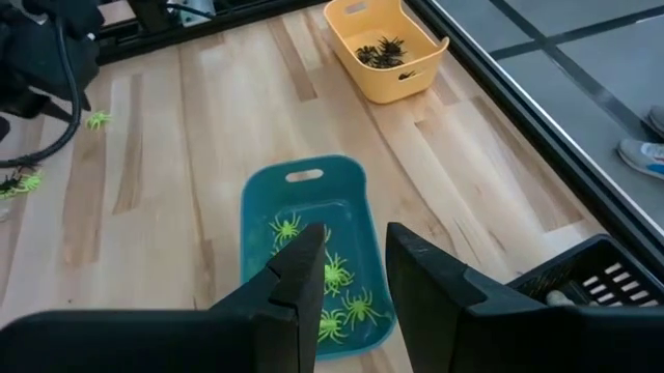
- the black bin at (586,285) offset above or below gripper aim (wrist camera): 10.7 cm down
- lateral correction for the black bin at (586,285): right
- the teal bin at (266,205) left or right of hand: left
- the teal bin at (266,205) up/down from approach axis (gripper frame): 7.1 cm down
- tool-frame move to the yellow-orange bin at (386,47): 6.3 cm right; 6.8 cm up; 38.4 cm forward
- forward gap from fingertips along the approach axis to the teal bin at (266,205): 18.5 cm
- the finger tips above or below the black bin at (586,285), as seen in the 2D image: above
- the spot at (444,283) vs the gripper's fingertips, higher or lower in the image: lower
